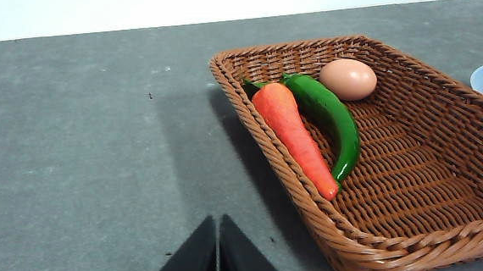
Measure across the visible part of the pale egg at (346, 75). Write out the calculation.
Physical size ~ 5.3 cm
Endpoints: (330, 62), (368, 94)
Size in pixels = sqrt((368 - 330)**2 + (94 - 62)**2) = 50 px
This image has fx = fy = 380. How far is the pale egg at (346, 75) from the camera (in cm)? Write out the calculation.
Depth = focal length * physical size / size in pixels = 380 * 5.3 / 50 = 40.3 cm
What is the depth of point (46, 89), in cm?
50.8
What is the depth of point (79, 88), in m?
0.51
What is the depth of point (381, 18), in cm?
72.0
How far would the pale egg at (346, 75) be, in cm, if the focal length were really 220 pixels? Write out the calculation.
Depth = focal length * physical size / size in pixels = 220 * 5.3 / 50 = 23.3 cm
